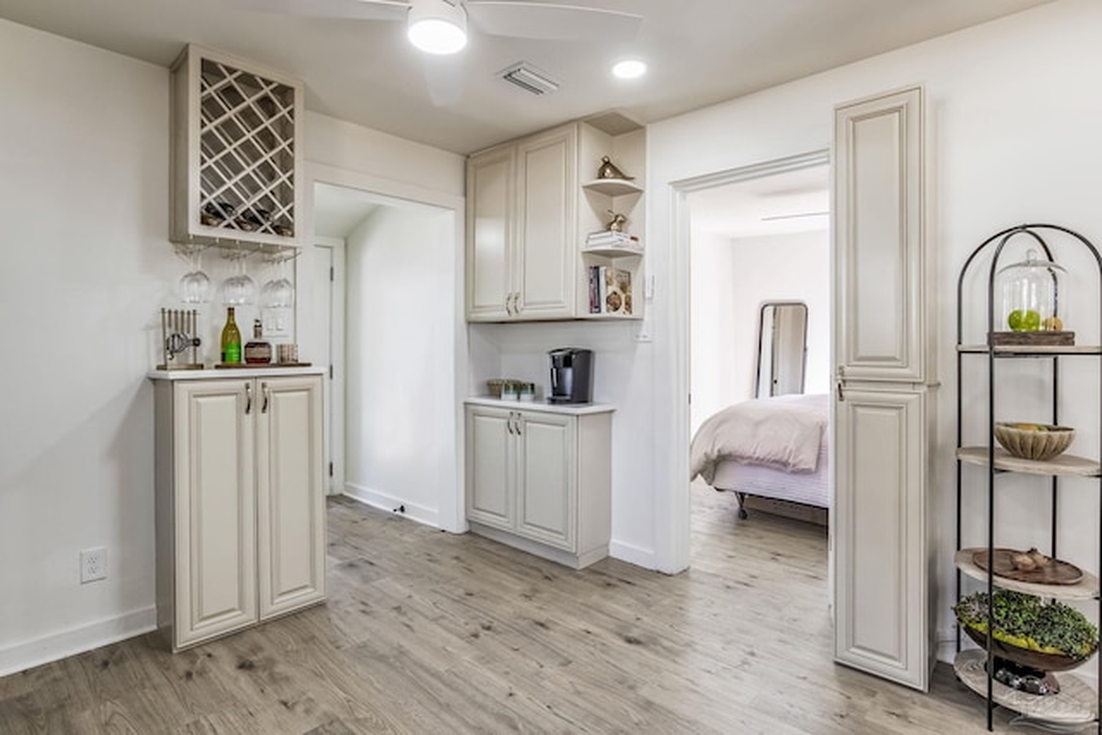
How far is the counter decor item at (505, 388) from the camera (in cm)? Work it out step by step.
Endpoints: (486, 387), (520, 388)
Physical span ≈ 22.2 cm
Span in pixels = sqrt((520 - 486)^2 + (388 - 387)^2) = 34 px
Focal length ≈ 590 px
Distance = focal length * physical span / span in pixels = 590 * 22.2 / 34 = 385.2 cm
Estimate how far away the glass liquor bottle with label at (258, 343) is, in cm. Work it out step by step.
Endpoints: (258, 319), (257, 364)
Physical span ≈ 20.8 cm
Span in pixels = sqrt((258 - 257)^2 + (364 - 319)^2) = 45 px
Distance = focal length * physical span / span in pixels = 590 * 20.8 / 45 = 272.7 cm
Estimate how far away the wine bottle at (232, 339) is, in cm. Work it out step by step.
Endpoints: (231, 306), (231, 364)
Physical span ≈ 26.0 cm
Span in pixels = 364 - 306 = 58 px
Distance = focal length * physical span / span in pixels = 590 * 26.0 / 58 = 264.5 cm
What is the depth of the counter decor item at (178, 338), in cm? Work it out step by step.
Endpoints: (179, 308), (179, 369)
Physical span ≈ 26.6 cm
Span in pixels = 369 - 308 = 61 px
Distance = focal length * physical span / span in pixels = 590 * 26.6 / 61 = 257.3 cm
